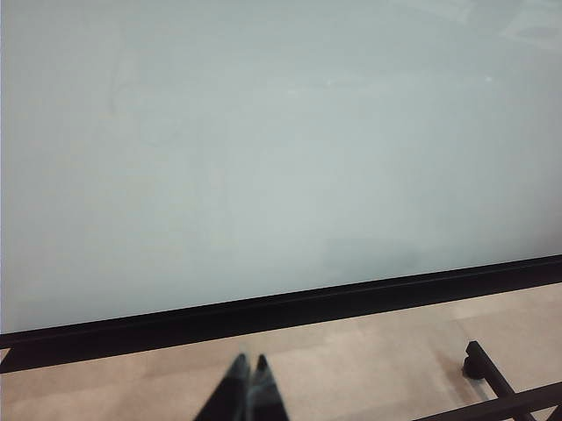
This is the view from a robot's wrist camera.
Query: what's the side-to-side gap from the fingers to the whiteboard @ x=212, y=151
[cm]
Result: left: 4.8 cm
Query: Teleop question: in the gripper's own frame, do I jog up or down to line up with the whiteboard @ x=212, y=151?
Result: down
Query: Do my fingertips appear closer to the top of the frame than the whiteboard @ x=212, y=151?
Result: no
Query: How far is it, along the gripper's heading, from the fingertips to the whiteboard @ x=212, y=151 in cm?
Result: 20.7 cm
